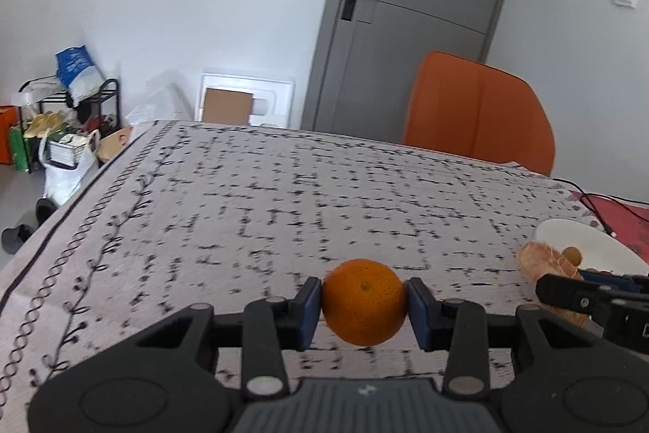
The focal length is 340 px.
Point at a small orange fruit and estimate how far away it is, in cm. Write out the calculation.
Location: (363, 296)
Edge pixels: (364, 259), (364, 346)
Apparent size = 346 - 259 = 87 px
Actual size ≈ 3.7 cm
Depth = focal length * actual size / apparent size = 340 * 3.7 / 87 = 14.5 cm
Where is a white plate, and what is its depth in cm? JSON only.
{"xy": [601, 250], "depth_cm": 34.8}
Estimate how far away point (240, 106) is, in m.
1.55
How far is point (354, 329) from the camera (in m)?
0.13
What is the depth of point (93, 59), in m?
1.26
